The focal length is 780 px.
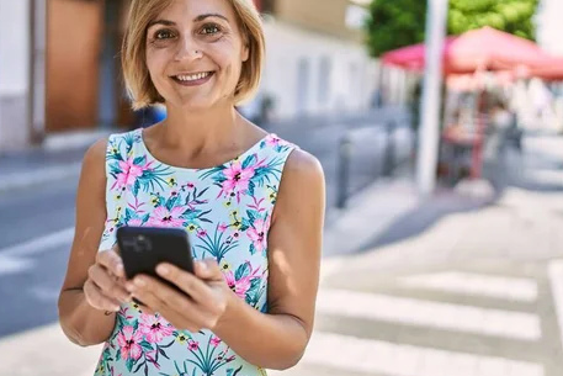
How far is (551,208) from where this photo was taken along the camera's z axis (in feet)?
37.8

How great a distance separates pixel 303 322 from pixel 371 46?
1576cm

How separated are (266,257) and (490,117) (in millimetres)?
16510

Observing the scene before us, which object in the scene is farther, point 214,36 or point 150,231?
point 214,36

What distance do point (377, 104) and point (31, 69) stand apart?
36.9 m

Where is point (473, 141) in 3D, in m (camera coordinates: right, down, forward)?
(3.28, -0.80, 13.44)

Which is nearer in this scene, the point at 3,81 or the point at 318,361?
the point at 318,361

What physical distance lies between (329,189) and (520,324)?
7.25 metres

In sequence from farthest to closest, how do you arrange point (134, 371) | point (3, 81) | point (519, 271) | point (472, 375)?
point (3, 81), point (519, 271), point (472, 375), point (134, 371)

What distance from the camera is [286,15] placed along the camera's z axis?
33953 mm

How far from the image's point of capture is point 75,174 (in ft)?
42.3

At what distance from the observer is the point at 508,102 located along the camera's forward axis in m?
21.5

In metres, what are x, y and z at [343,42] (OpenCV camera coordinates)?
(3.48, -8.22, 44.22)

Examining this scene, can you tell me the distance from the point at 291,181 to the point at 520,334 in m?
4.42

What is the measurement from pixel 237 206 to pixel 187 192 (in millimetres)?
118

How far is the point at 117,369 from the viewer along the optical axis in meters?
1.75

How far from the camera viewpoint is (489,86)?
19.3 metres

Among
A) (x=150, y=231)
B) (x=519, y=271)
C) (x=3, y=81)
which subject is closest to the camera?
(x=150, y=231)

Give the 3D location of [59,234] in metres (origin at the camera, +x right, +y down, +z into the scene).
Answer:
(-2.40, 0.51, 8.48)

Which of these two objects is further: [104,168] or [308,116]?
[308,116]

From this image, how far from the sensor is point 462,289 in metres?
6.90

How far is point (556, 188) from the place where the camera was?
1397 centimetres

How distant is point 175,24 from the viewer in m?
1.75
